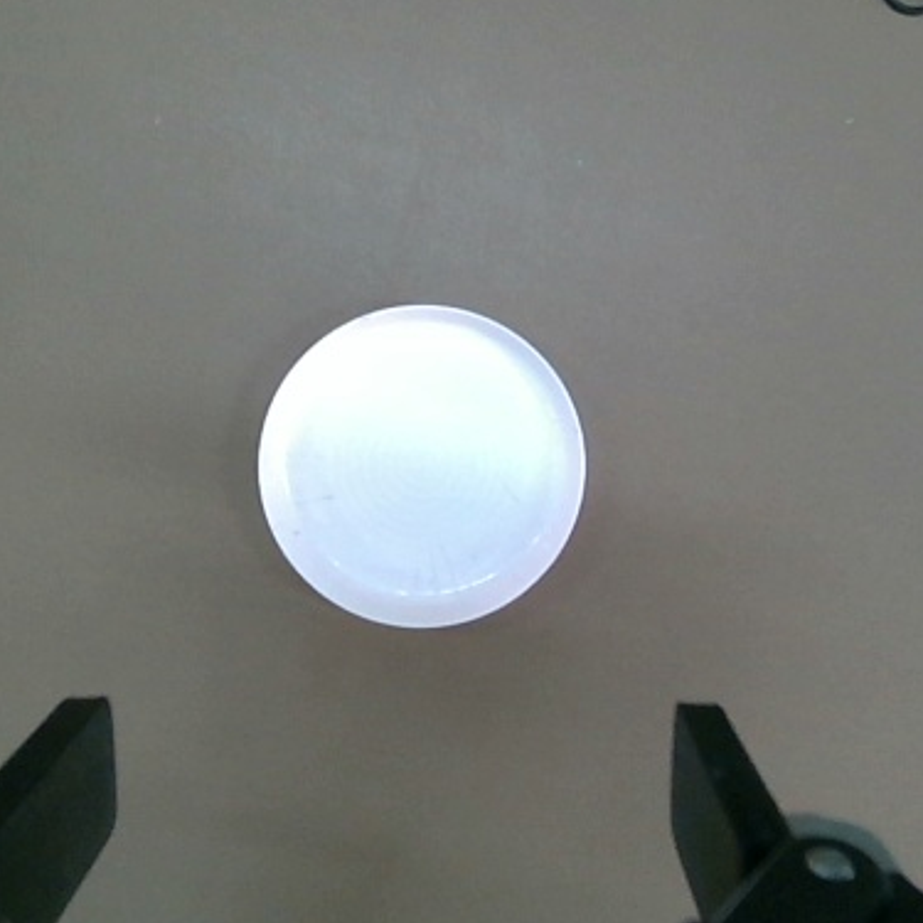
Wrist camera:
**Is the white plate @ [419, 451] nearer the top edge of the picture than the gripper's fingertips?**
yes

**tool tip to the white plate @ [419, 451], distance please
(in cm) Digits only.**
38.9

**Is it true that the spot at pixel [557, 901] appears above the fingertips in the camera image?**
no

